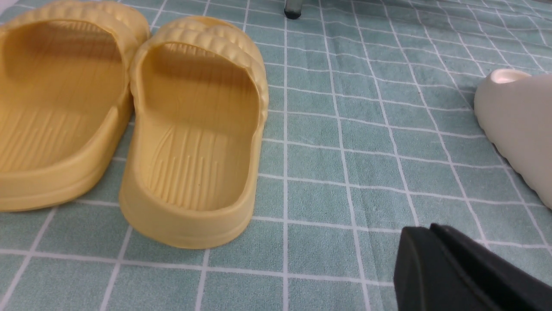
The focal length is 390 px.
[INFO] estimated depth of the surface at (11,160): 247 mm
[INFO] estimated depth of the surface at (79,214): 243 mm
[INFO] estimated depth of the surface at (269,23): 471 mm
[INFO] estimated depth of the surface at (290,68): 404 mm
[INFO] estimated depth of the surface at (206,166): 269 mm
